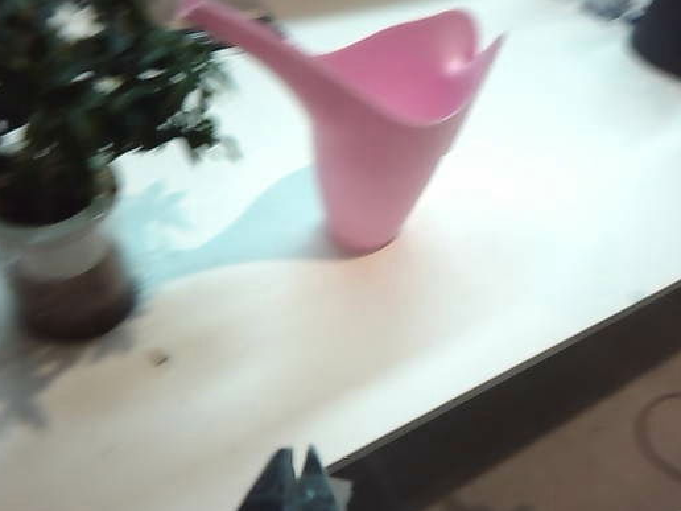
How far apart sideways are the gripper tips and the plant, and in what direction, in centimetres? Use signs: + is right.
-14.3
In the wrist camera's image, what's the vertical gap between the plant and the gripper's pointing direction, in centimetres? Use signs: + is up.
+0.2
The plant — how far ahead of the fingertips along the approach axis, in centimetres?
23.0
